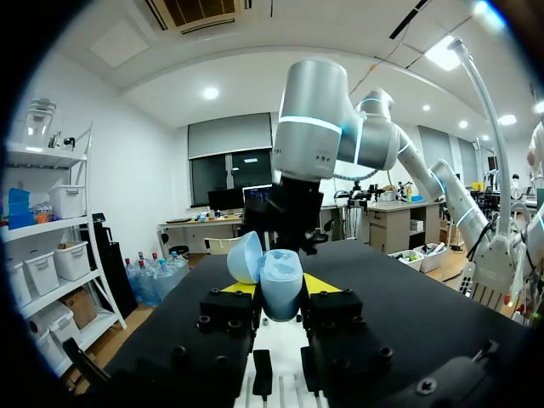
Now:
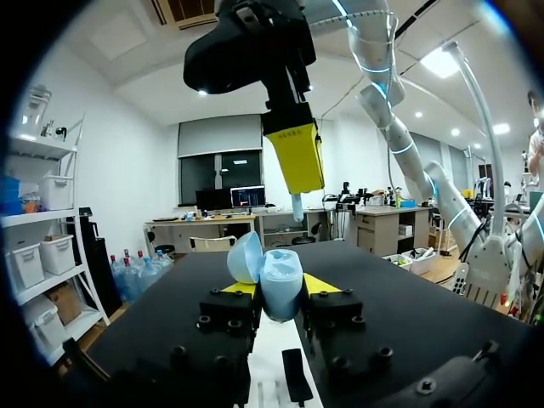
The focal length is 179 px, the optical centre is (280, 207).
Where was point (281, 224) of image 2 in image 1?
hidden
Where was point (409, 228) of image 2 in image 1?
[420, 223]
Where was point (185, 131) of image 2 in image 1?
[194, 132]
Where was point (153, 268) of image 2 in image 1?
[168, 269]
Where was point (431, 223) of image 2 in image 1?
[442, 217]
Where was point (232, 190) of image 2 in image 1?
[244, 190]
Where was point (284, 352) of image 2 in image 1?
[302, 348]
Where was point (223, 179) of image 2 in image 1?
[234, 179]
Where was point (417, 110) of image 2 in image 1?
[425, 103]
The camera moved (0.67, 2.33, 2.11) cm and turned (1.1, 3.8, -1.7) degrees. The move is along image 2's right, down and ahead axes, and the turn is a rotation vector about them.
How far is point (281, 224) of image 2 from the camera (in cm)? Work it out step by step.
Match in image 1: hidden, so can't triangulate
Estimated depth ≈ 287.7 cm
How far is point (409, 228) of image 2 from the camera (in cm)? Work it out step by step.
Match in image 1: (420, 223)
Lens distortion: too large to triangulate
Estimated depth ≈ 178.4 cm
